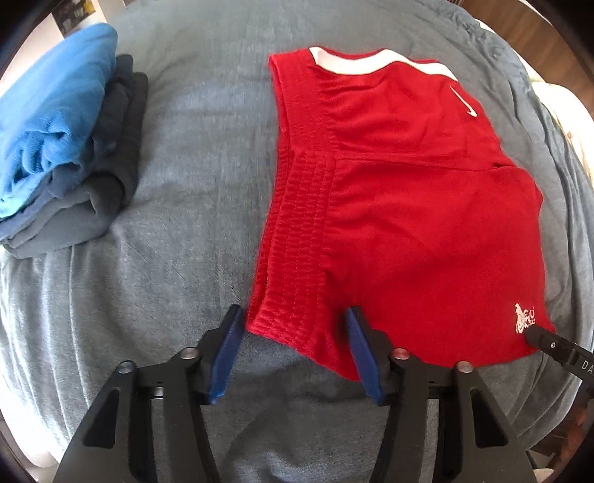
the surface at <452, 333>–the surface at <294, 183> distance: 12.5 cm
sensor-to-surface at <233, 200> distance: 13.6 cm
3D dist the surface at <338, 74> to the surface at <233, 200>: 15.5 cm
